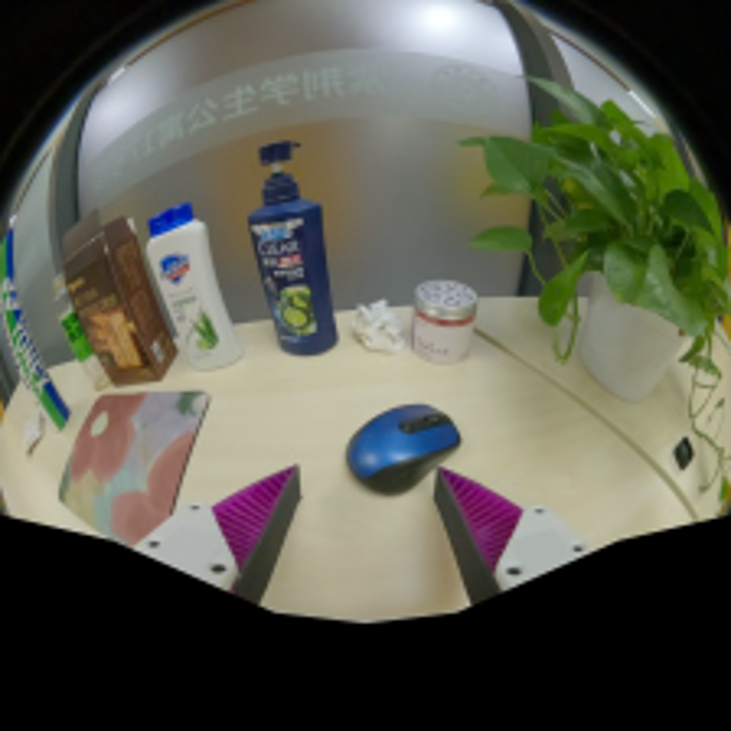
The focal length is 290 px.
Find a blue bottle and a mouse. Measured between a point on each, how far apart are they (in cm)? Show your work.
Blue bottle: pixel (288, 236), depth ≈ 23.7 cm
Mouse: pixel (396, 448), depth ≈ 19.1 cm
Difference in the image plane ≈ 19.8 cm
Depth difference = 23.7 − 19.1 = 4.6 cm
Total distance = √(difference in the image plane² + depth difference²) = √(19.8² + 4.6²) = 20.3 cm
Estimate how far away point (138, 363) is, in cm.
28.9
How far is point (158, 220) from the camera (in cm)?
20.4
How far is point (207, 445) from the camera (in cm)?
23.6
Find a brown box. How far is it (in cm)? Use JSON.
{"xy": [132, 337], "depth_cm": 26.3}
